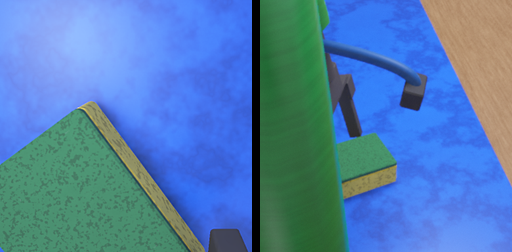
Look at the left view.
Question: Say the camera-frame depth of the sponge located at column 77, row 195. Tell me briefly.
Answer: Depth: 13.1 centimeters.

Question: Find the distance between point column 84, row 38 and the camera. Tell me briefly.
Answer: Around 15.4 centimeters.

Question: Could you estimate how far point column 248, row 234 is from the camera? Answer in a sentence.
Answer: That's 16.8 centimeters.

